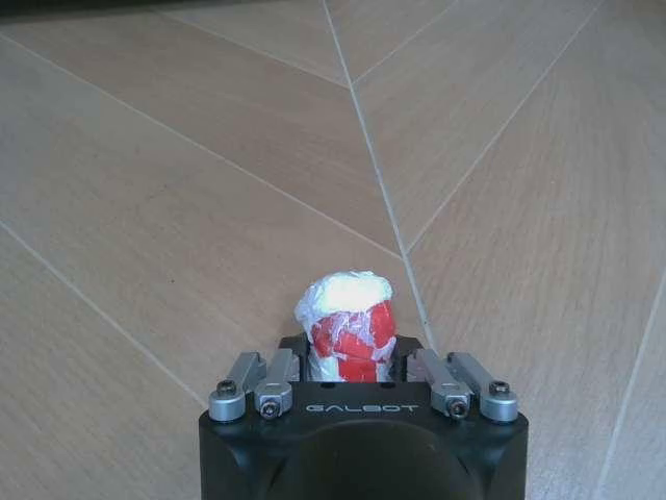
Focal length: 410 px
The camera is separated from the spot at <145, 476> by 19.8 cm.
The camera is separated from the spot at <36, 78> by 40.6 cm.
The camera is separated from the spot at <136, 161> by 33.2 cm.
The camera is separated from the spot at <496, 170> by 32.1 cm.
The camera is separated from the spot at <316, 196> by 30.7 cm.
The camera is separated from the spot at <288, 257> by 27.5 cm.
